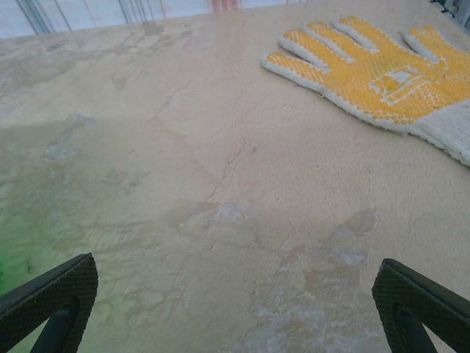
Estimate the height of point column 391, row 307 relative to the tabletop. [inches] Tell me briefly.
It's 2.4 in up.

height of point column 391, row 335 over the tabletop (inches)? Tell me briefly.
It's 2.3 in up.

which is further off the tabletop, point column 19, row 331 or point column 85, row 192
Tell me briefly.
It's point column 19, row 331.

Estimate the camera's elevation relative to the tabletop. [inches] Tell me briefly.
The camera is at 6.2 in.

